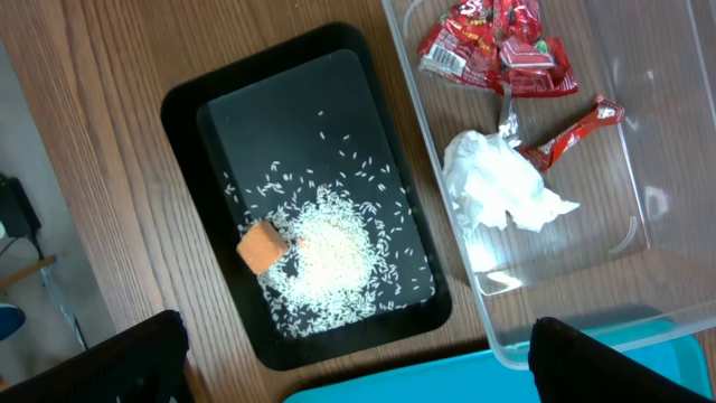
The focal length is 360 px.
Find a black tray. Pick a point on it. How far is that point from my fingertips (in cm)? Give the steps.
Where the fingertips would meet: pixel (355, 331), depth ≈ 9.5 cm
Black tray: pixel (280, 123), depth ≈ 33.7 cm
Forward = object depth − fingertip depth = 33.7 − 9.5 = 24.2 cm
Right of the fingertips ≈ -7.3 cm
Down from the fingertips ≈ -10.7 cm
Straight-line distance = √(forward² + right² + down²) = √(24.2² + (-7.3)² + (-10.7)²) = 27.4 cm
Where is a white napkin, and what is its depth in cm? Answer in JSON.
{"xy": [499, 184], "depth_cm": 27.4}
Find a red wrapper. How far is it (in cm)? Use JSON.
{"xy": [499, 45], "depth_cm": 28.5}
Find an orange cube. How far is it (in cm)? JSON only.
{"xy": [261, 246], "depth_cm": 33.3}
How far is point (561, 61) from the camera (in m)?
0.287
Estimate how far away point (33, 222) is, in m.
1.255
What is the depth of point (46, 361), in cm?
132.7
